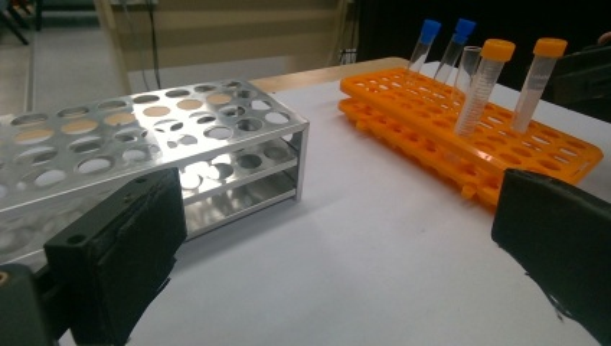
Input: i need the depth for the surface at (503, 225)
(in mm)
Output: 88 millimeters
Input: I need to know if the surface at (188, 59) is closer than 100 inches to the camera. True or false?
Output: true
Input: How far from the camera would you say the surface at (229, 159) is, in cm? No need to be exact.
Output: 23 centimeters
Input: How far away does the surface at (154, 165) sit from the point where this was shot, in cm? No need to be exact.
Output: 17 centimeters
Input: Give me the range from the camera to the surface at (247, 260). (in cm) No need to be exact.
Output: 21 centimeters
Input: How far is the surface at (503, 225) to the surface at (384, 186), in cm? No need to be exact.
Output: 21 centimeters
